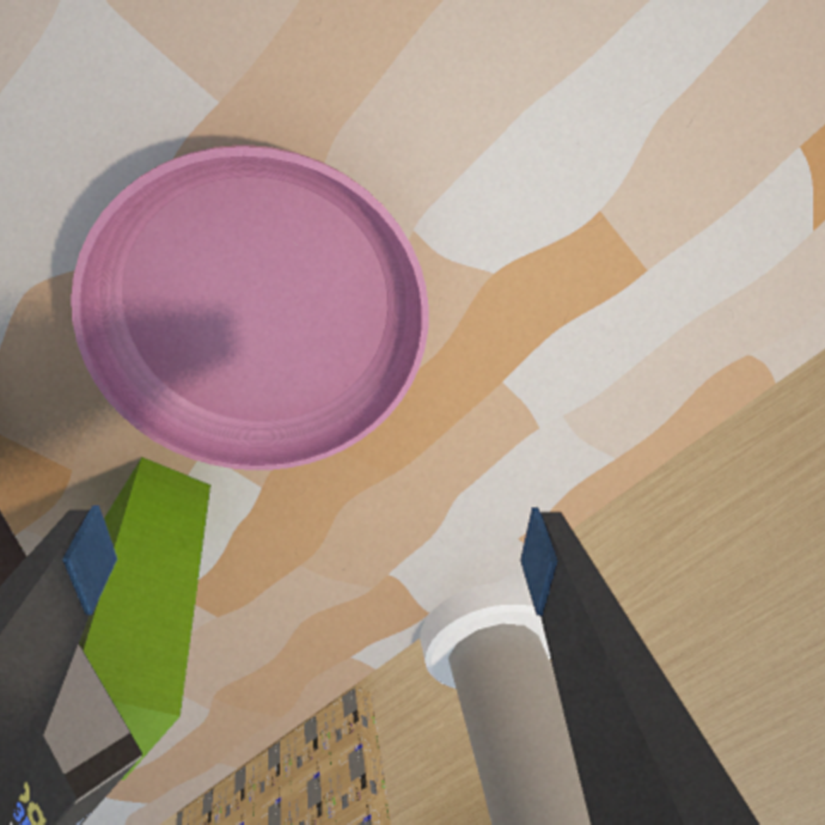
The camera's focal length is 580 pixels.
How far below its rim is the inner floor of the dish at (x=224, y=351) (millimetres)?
20

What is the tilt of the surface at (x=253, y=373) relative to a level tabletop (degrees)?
0

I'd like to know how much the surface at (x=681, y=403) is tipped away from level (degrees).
0

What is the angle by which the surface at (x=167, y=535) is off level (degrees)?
90

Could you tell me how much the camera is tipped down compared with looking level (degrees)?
54

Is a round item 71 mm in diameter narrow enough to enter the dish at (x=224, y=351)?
Yes

